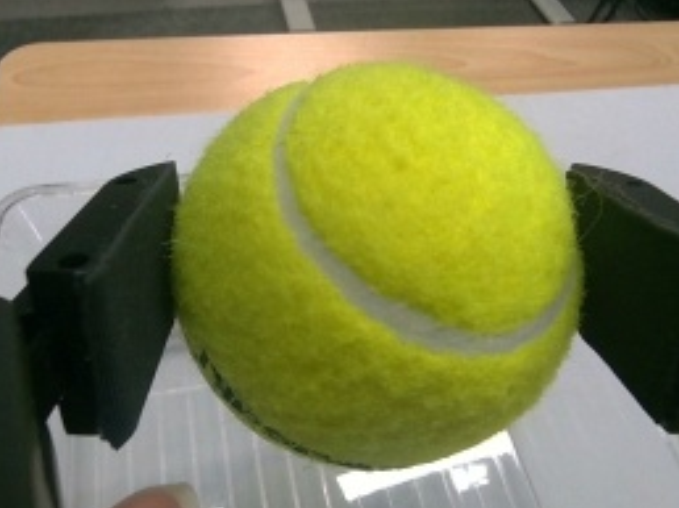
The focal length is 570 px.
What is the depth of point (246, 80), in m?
0.351
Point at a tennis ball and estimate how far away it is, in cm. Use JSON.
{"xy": [377, 267], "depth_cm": 6.4}
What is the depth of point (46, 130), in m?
0.277
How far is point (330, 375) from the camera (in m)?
0.066
